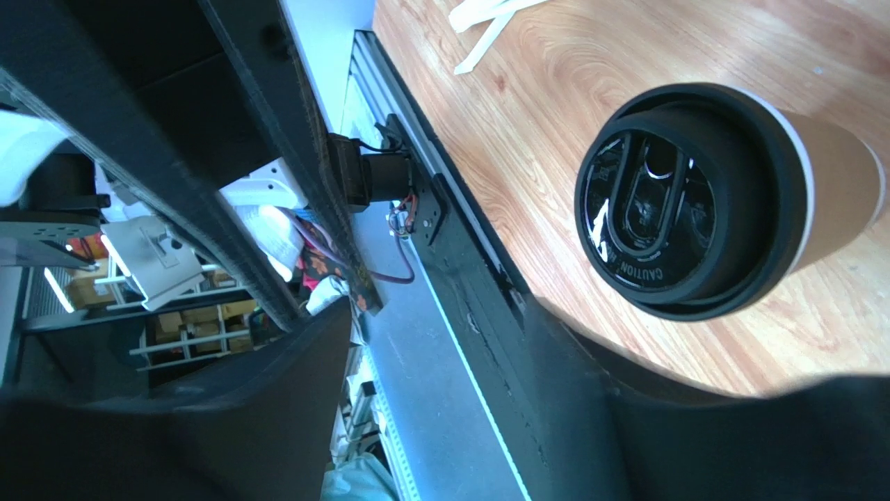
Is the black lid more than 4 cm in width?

yes

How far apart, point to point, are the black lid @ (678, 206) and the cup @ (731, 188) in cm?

They're about 1.8 cm apart.

